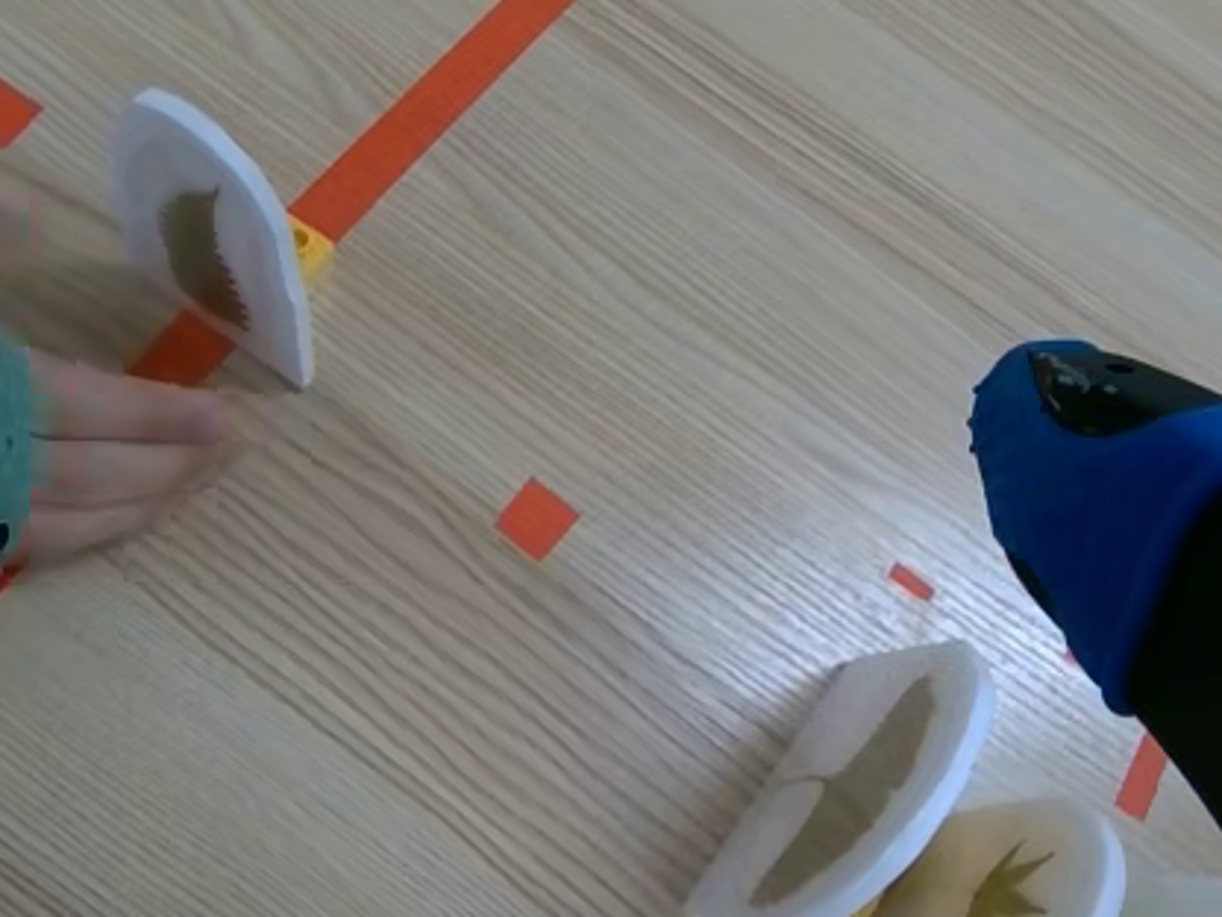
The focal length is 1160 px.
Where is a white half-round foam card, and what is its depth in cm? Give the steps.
Pixel: (204, 221)
Edge pixels: (116, 135), (309, 328)
Size in the image = sqrt((309 - 116)**2 + (328 - 135)**2) = 273 px
True size ~ 7.0 cm
Depth = focal length * true size / size in the image = 1160 * 7.0 / 273 = 29.7 cm
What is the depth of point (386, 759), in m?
0.32
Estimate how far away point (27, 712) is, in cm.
30.4
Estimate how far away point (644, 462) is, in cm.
36.5
